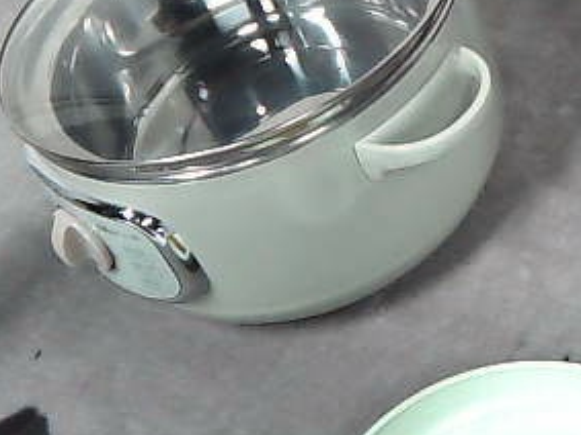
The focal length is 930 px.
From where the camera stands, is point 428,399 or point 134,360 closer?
point 428,399

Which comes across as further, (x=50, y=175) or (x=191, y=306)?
(x=191, y=306)

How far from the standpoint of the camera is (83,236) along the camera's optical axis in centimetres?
45.4

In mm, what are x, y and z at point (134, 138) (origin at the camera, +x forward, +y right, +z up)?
(523, -85, 44)

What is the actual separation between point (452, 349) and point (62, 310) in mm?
239

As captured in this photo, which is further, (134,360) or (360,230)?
(134,360)

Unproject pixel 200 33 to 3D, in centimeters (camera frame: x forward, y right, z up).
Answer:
(54.6, -5.2, 10.6)

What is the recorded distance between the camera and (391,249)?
44.9 cm

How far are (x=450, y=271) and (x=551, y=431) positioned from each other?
111 mm

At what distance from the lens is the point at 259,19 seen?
1.798ft

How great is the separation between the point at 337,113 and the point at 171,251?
0.340 feet

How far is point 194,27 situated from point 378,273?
0.190m

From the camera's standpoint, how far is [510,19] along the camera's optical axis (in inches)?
23.48

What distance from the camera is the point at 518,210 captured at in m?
0.500

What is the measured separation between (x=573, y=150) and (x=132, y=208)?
249mm

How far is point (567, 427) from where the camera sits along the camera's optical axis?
405 millimetres

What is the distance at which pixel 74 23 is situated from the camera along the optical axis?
0.511 m

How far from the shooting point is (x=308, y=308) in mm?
466

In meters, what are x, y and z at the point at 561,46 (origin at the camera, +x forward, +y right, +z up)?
(0.566, 0.169, 0.107)

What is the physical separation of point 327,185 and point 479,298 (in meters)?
0.119

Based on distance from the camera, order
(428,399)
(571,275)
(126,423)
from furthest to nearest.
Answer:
(126,423) > (571,275) > (428,399)

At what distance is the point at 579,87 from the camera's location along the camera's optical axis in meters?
0.540

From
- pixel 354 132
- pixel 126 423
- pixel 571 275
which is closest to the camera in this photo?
pixel 354 132
